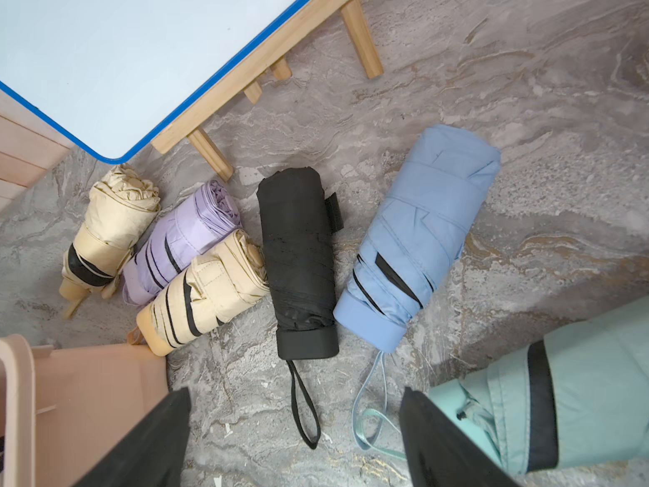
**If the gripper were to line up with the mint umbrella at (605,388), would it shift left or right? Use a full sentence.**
The side of the gripper that the mint umbrella at (605,388) is on is the right.

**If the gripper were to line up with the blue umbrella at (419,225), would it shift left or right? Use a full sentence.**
The side of the gripper that the blue umbrella at (419,225) is on is the right.

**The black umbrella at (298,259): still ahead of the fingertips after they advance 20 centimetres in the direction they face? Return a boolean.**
false

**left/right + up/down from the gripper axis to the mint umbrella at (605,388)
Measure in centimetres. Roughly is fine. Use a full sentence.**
To center the mint umbrella at (605,388) on the tool axis, the gripper moves 16 centimetres right and 4 centimetres down.

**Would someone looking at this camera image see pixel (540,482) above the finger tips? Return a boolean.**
False.

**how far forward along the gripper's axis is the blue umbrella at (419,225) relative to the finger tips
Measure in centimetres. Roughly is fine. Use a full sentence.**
Moving straight along its axis, the tool tip reaches the level of the blue umbrella at (419,225) after 12 centimetres.

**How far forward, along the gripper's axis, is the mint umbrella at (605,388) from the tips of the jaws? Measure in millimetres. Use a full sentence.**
The approach depth from the fingertips to the mint umbrella at (605,388) is about 40 millimetres.

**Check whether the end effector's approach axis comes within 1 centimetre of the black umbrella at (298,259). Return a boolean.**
false

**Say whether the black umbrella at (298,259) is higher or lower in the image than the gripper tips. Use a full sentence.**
The black umbrella at (298,259) is higher in the image.

